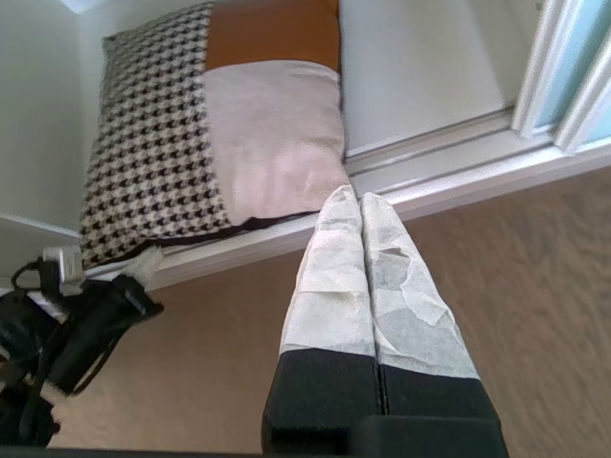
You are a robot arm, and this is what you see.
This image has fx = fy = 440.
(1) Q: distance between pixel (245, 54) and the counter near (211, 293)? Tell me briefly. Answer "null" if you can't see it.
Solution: null
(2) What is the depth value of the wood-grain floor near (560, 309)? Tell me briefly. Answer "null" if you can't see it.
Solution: From where the picture was taken, the wood-grain floor near (560, 309) is about 608 mm away.
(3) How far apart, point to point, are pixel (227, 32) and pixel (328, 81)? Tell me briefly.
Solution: Between pixel (227, 32) and pixel (328, 81), the distance is 168 mm.
